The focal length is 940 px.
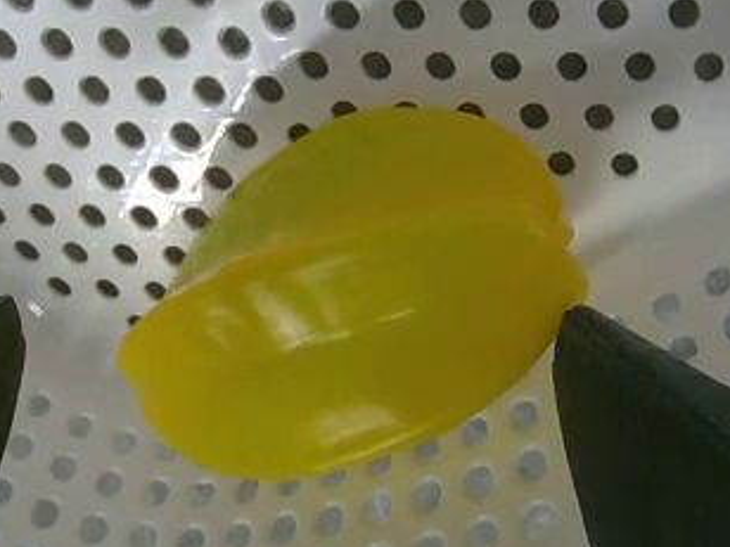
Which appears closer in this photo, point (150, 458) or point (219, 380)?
point (219, 380)

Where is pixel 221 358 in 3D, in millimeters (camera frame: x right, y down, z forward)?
(-24, 14, 157)

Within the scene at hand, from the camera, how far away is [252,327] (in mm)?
152

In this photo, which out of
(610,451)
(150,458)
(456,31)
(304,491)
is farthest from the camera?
(150,458)

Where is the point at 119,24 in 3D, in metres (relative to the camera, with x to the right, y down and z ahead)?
(-0.048, -0.049, 0.178)

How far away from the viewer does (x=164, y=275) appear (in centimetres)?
21.6

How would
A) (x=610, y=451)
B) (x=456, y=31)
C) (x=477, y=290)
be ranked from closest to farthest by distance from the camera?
(x=610, y=451) < (x=477, y=290) < (x=456, y=31)

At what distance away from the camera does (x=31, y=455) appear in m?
0.217

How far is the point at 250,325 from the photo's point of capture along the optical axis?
15.1 centimetres

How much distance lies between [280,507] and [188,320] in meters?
0.065

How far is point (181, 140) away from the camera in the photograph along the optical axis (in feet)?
0.633

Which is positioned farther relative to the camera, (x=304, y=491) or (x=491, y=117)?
(x=304, y=491)

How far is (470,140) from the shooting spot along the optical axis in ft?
0.544

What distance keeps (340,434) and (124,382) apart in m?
0.094

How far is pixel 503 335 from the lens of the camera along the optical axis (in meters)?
0.151

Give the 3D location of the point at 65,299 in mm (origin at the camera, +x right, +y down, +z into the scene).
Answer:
(-73, 6, 224)

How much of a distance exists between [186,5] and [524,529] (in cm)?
11.5

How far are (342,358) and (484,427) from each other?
51 mm

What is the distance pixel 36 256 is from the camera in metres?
0.216

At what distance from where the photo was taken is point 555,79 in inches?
6.93

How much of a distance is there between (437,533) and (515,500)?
1.7 centimetres
